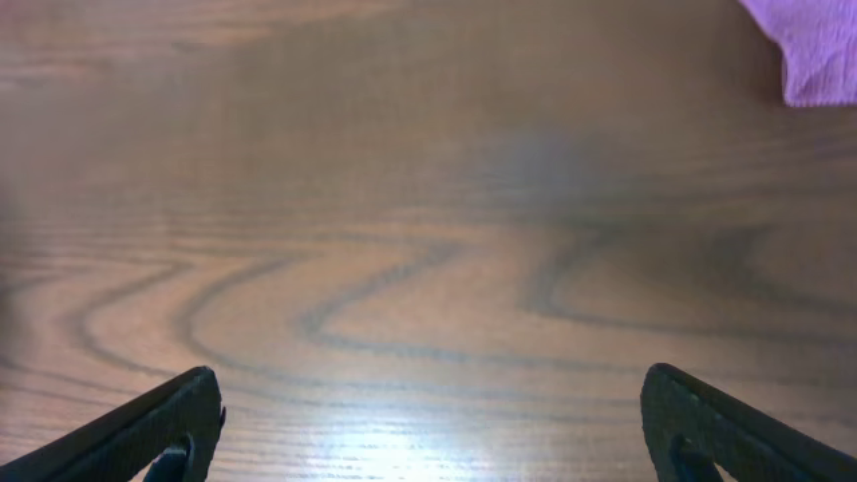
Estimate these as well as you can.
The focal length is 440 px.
Question: distance camera the purple cloth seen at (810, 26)
Answer: 21.6 cm.

Question: Tell me if the purple cloth is further right than the fingers. Write 1 for yes and 0 for no.
Answer: 1

